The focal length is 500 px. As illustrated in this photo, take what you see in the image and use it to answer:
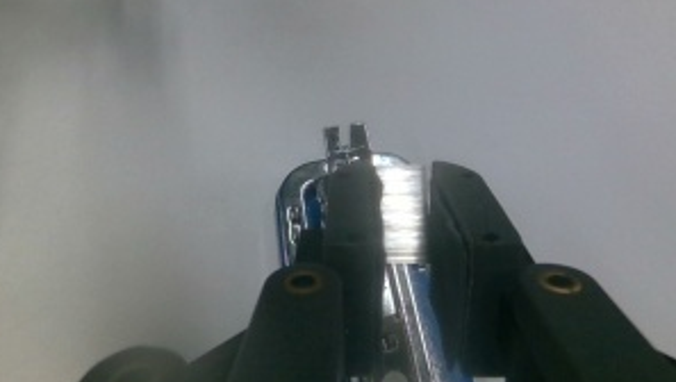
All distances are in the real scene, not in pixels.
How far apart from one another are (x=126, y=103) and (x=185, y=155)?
0.149 feet

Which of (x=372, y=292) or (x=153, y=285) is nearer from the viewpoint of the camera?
(x=372, y=292)

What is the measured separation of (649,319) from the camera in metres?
0.169

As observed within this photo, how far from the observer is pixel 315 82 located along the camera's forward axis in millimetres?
236

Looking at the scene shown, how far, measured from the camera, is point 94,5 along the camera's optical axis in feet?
0.894

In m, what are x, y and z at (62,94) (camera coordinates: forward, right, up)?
(0.238, -0.131, 0.046)

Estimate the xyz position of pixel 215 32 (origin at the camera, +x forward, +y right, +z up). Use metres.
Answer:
(0.257, -0.064, 0.083)

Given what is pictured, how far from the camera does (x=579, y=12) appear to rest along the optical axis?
254 mm

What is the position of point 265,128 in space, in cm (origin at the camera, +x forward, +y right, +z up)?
(22.2, -3.2, 2.8)

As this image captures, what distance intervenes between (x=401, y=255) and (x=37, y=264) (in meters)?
0.160

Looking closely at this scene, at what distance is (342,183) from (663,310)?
0.143m

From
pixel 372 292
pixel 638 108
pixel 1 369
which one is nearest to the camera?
pixel 372 292

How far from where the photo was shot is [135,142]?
0.726 ft

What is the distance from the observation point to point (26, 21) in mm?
267

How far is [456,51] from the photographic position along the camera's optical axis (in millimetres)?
243

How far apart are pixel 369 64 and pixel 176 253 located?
0.125 meters

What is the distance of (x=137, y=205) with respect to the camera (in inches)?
8.02

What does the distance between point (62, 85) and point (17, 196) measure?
0.063m

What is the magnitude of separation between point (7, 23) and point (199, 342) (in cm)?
21.4

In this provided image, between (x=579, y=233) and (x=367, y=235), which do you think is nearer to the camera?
(x=367, y=235)

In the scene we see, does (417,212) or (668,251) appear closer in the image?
(417,212)

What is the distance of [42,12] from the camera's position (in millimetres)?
272

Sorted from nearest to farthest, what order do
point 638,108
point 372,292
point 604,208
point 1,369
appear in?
1. point 372,292
2. point 1,369
3. point 604,208
4. point 638,108
